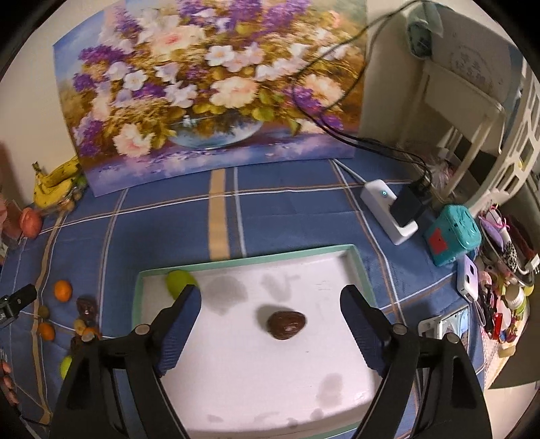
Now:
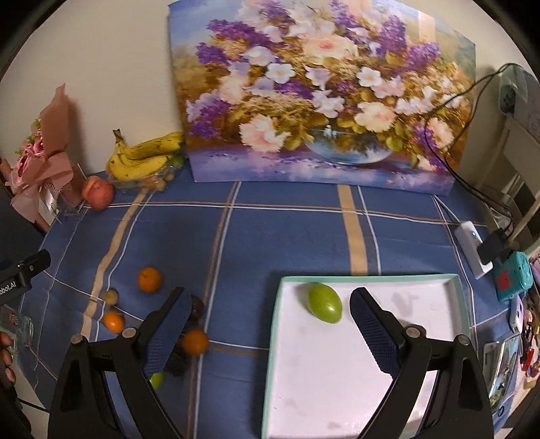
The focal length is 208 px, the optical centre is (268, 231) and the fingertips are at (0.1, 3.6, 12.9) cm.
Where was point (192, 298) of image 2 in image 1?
[89, 302]
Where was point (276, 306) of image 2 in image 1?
[135, 301]
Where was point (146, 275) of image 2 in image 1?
[58, 287]
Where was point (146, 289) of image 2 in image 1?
[61, 299]
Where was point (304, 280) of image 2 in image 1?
[160, 272]
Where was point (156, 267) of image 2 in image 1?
[68, 280]
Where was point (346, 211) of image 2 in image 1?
[214, 196]
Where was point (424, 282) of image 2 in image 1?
[306, 259]
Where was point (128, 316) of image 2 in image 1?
[56, 325]
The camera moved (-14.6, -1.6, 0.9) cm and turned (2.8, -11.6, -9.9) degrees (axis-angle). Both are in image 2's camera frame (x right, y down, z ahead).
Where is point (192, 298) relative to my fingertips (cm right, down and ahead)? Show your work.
Same point in image 1: (89, 302)
Lens distortion: too large to triangulate
Estimated depth ≈ 25.2 cm
Right of the camera ≈ -10.1 cm
Down from the camera ≈ 8.9 cm
From the fingertips = (right, down, depth) − fingertips = (-10.1, 8.9, 25.2) − (0.1, 3.6, 12.9) = (-10.2, 5.3, 12.3) cm
Would closing now pinch that exact spot? no
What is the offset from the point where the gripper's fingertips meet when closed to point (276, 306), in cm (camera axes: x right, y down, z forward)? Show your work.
Same point in image 1: (135, 301)
Lens distortion: too large to triangulate
Estimated depth ≈ 23.1 cm
Right of the camera ≈ 0.9 cm
Down from the camera ≈ 8.8 cm
From the fingertips = (right, down, depth) − fingertips = (0.9, 8.8, 23.1) − (0.1, 3.6, 12.9) = (0.8, 5.2, 10.2) cm
Would closing now pinch that exact spot? no
